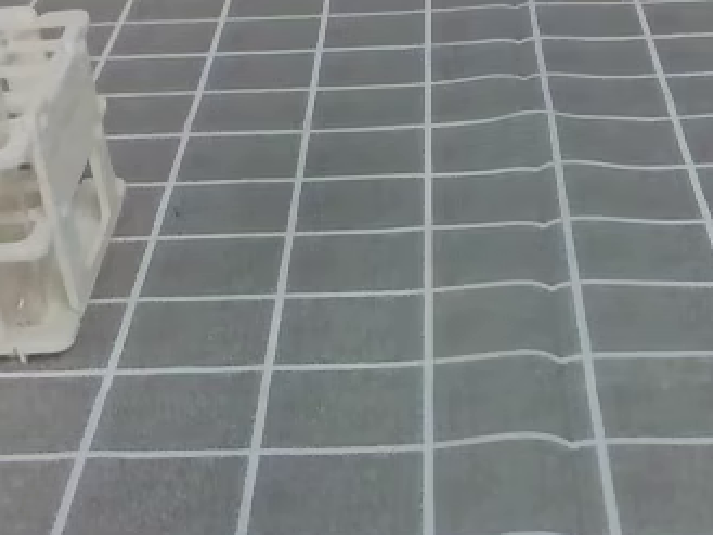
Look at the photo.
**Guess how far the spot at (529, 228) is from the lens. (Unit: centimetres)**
44.7 cm

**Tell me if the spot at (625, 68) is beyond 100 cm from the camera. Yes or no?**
no

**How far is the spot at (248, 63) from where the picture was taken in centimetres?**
57.7 cm

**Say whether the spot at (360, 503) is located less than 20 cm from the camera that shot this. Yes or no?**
no

